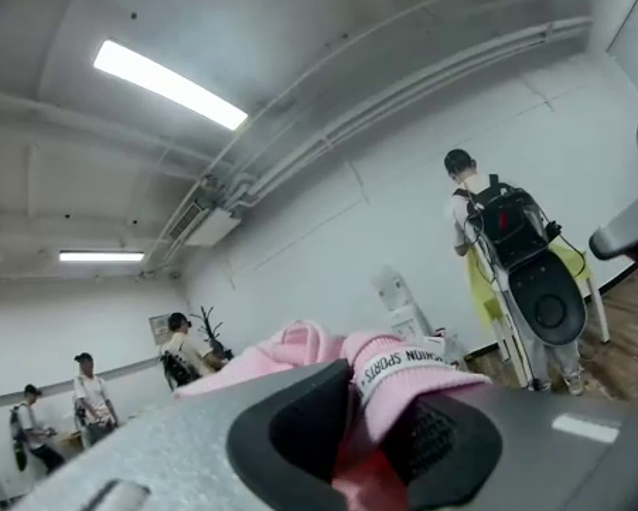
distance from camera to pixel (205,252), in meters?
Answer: 4.217
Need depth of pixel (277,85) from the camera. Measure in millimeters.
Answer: 2275
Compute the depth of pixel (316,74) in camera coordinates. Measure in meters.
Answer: 2.098
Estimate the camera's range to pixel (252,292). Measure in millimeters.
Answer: 3471
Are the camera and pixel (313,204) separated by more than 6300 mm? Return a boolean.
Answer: false
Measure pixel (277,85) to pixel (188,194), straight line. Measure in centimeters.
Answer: 171.4
